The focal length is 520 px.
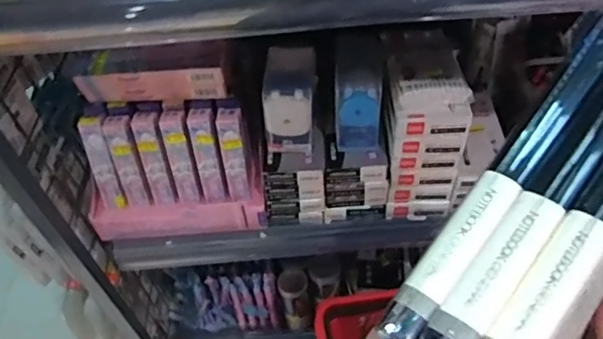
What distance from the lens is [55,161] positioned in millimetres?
591

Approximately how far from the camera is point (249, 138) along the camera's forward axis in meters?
0.656

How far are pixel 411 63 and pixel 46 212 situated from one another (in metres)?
0.420

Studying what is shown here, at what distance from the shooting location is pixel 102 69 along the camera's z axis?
22.12 inches

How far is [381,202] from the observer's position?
0.642m

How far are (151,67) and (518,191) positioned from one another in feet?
1.412

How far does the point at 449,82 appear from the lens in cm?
54.2

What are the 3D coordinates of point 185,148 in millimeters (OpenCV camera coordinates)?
(-131, -24, 591)

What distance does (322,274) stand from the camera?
86.5cm

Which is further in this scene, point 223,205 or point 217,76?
point 223,205

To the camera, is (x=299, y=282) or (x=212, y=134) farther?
(x=299, y=282)

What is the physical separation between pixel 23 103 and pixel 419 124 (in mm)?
407

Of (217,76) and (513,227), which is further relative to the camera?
(217,76)

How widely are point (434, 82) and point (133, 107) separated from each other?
0.337m

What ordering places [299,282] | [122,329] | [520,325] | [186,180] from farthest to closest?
1. [299,282]
2. [122,329]
3. [186,180]
4. [520,325]

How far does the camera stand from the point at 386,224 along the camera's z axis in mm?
671

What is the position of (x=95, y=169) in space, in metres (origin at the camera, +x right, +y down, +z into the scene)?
(-0.240, 0.000, 0.608)

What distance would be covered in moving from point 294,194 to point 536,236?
1.399 feet

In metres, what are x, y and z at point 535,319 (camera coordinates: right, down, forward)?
(0.087, 0.056, 0.194)

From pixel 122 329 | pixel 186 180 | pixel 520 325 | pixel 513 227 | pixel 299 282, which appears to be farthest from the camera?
pixel 299 282

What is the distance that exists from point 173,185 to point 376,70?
273 millimetres

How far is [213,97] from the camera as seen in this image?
0.581m

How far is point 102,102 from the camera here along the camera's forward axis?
0.600m
